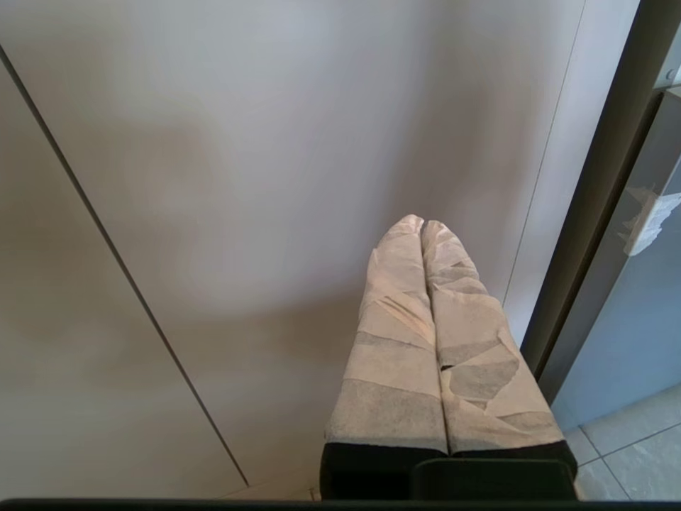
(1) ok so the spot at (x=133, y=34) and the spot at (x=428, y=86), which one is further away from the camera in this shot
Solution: The spot at (x=428, y=86).
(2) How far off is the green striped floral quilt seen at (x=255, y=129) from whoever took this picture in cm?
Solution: No green striped floral quilt in this image.
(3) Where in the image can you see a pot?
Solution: Pot not visible.
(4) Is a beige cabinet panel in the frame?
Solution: Yes.
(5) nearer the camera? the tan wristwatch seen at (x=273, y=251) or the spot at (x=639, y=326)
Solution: No tan wristwatch in this image.
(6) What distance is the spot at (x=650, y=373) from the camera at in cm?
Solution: 90.6 centimeters.
